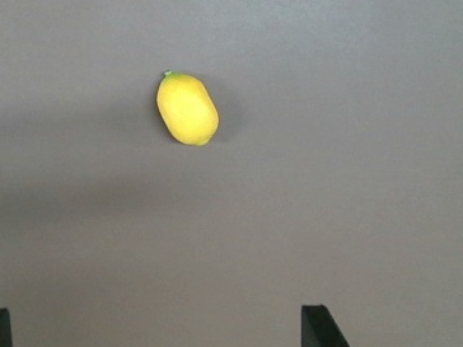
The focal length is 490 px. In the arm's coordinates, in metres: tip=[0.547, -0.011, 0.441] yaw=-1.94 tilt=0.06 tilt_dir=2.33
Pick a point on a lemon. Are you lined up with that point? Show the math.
Lemon: pixel (188, 112)
Spot straight below the gripper: (185, 127)
Gap right in the image ≈ 0.004 m
Gap up in the image ≈ 0.018 m
Image right, in the arm's axes = (cos(yaw), sin(yaw)) = (cos(-1.94), sin(-1.94)) = (-0.361, -0.933)
Image up, in the arm's axes = (-sin(yaw), cos(yaw)) = (0.933, -0.361)
Move = gap right * image right + gap up * image up = 0.004 * (-0.361, -0.933) + 0.018 * (0.933, -0.361) = (0.015, -0.010) m
Target = tip + move = (0.547, -0.011) + (0.015, -0.010) = (0.562, -0.021) m
Length of the move = sqrt(0.015^2 + (-0.010)^2) = 0.018 m
Lined up (within 0.02 m)? 0.018 < 0.02, so yes
